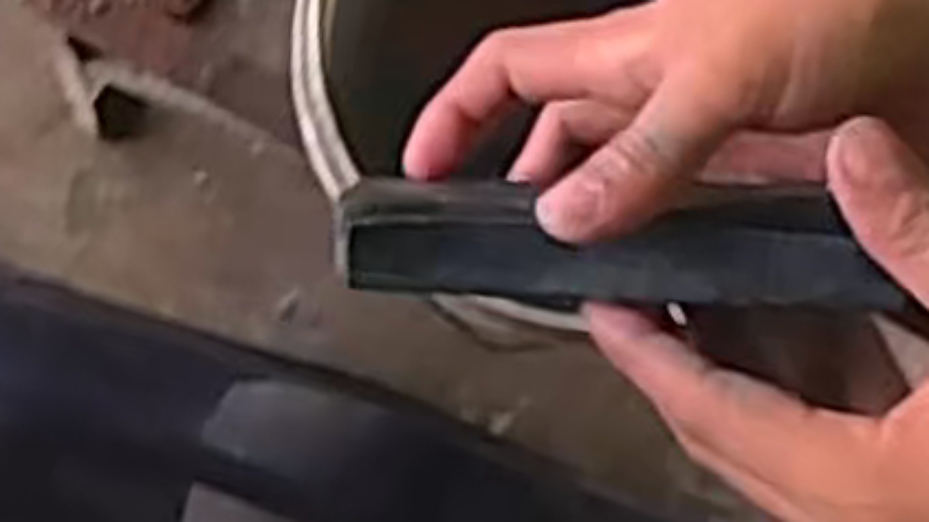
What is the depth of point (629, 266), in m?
0.42
